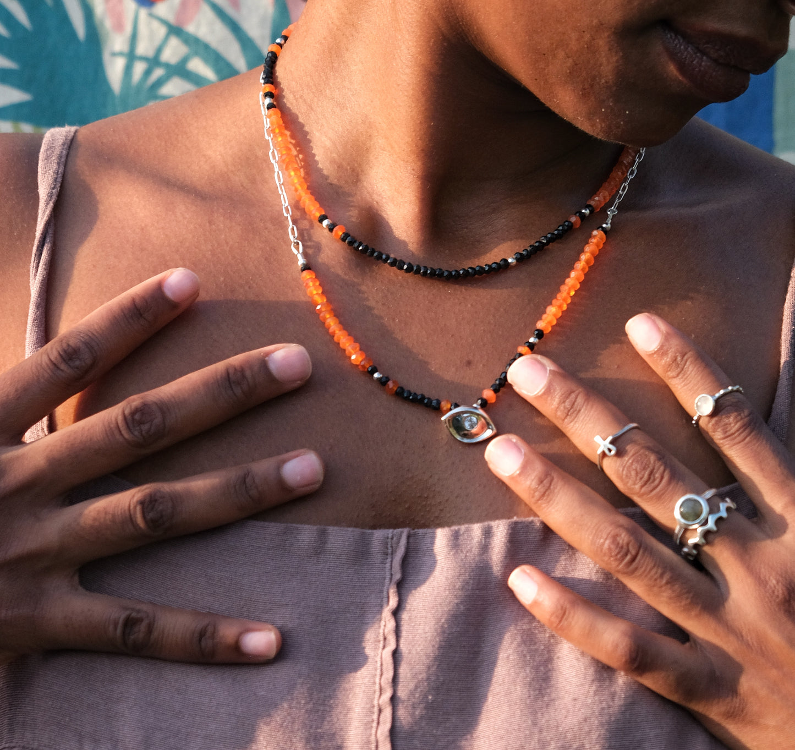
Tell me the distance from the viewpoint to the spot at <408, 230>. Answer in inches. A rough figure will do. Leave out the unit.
18
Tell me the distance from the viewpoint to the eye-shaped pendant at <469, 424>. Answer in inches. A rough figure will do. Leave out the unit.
16
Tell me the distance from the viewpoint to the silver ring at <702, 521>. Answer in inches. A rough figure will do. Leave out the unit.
15
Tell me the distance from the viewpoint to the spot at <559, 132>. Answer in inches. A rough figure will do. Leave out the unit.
18
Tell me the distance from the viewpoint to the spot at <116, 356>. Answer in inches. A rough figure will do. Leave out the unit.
16
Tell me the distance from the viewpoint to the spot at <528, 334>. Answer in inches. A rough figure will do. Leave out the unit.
17
